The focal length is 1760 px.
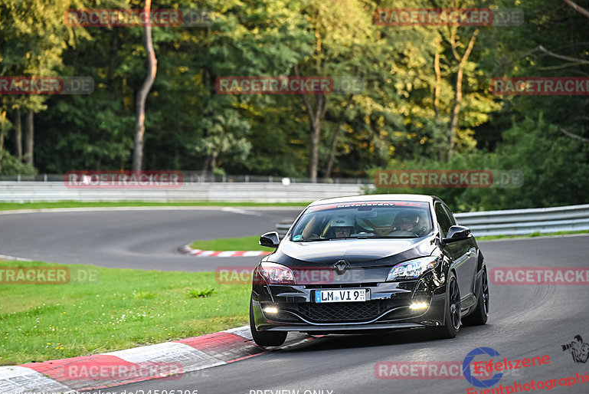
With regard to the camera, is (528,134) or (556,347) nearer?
(556,347)

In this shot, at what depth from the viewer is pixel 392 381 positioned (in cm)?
1416

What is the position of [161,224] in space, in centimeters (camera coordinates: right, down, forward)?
(-529, 108, 6961)

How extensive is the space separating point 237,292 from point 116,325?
7.39 m

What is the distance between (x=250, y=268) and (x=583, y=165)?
72.0ft

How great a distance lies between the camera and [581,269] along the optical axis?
1241 inches

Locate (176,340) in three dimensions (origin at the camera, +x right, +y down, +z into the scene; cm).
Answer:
(-125, 152, 1858)

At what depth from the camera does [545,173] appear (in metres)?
57.5

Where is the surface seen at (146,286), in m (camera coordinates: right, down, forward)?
(-2.79, 1.68, 33.12)

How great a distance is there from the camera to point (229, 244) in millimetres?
55214

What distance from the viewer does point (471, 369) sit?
14.7 metres

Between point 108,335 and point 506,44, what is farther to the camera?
point 506,44

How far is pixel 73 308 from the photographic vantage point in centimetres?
2646

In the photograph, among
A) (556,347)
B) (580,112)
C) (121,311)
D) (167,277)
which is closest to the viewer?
(556,347)

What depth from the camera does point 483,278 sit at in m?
21.8

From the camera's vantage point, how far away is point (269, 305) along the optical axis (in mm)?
17843

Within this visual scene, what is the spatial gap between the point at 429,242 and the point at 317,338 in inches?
80.4

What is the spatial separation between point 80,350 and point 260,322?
190 centimetres

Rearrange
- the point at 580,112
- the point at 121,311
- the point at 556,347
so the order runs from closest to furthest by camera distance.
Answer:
the point at 556,347, the point at 121,311, the point at 580,112

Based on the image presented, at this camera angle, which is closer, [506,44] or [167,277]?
[167,277]

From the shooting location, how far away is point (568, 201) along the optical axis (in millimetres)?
57518

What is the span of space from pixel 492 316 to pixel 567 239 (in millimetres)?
22614

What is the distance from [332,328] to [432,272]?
3.92ft
